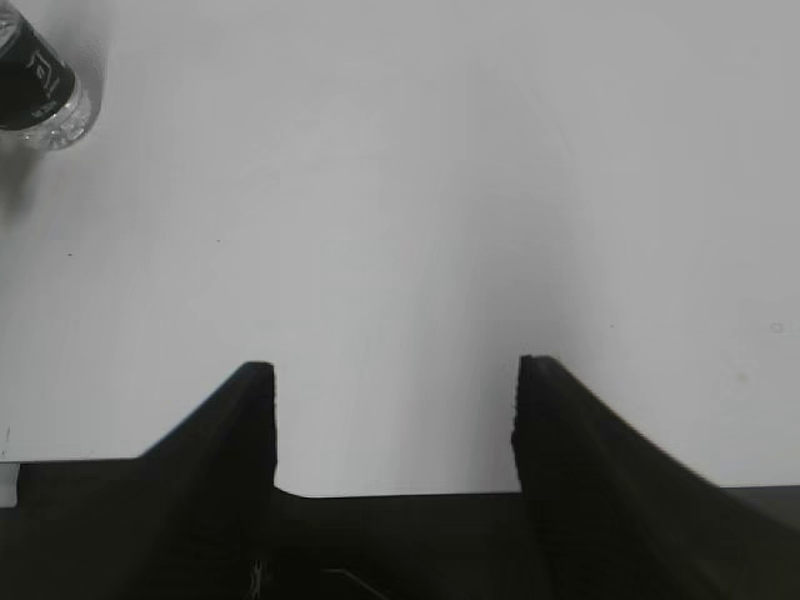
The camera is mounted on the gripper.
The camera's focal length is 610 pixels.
Prompt: From where the fingers are now, what move reaches the bottle? Give all three directions. Roughly is fine.
Response: You'd move 9 inches to the left, 0 inches up and 12 inches forward.

